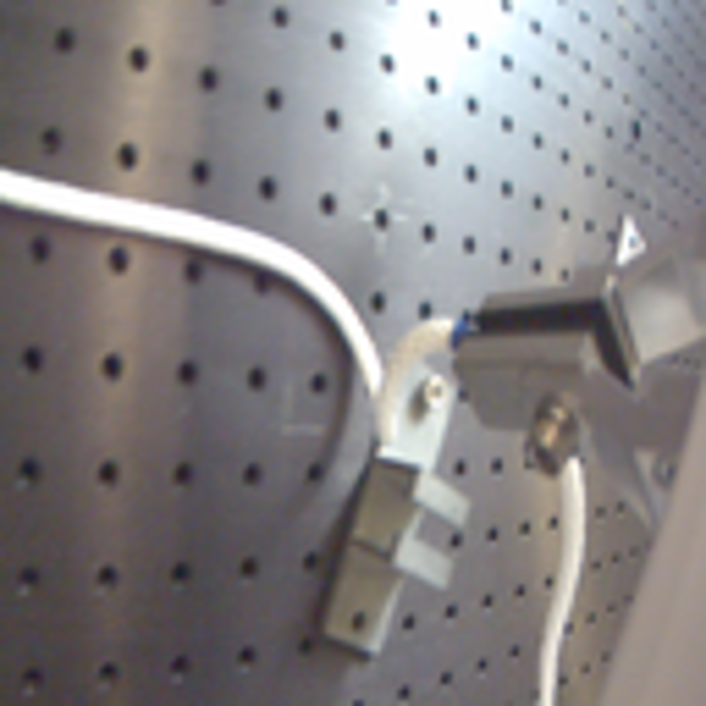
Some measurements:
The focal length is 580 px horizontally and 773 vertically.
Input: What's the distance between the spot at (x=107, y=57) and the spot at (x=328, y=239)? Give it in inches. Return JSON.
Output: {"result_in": 3.5}
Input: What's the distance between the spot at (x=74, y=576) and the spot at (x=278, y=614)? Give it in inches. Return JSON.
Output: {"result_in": 2.8}
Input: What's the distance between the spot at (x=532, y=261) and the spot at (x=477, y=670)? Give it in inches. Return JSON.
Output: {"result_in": 5.9}
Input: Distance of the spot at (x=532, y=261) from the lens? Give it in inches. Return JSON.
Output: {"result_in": 10.8}
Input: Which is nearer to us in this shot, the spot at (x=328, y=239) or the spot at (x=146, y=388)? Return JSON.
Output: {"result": "spot at (x=146, y=388)"}
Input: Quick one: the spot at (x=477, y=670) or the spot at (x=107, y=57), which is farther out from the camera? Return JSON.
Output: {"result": "spot at (x=477, y=670)"}
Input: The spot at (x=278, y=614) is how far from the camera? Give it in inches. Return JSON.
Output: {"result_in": 7.7}
